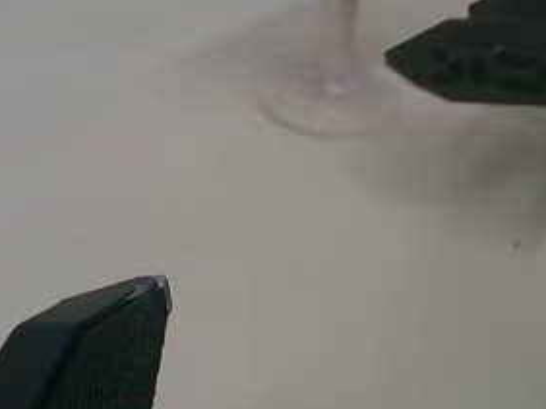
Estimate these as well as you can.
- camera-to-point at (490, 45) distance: 26 cm
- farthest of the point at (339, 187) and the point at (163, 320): The point at (339, 187)
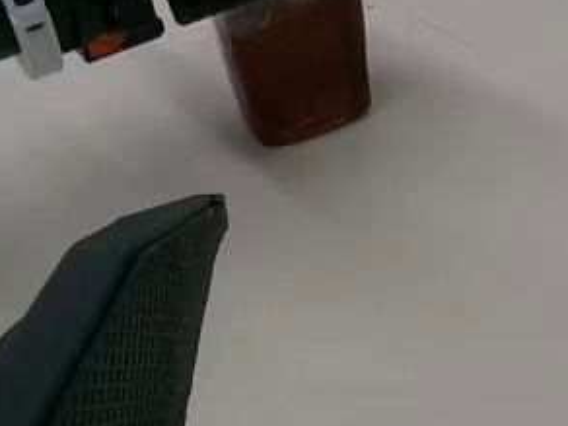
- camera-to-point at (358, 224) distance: 29 cm
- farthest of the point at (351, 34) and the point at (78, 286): The point at (351, 34)
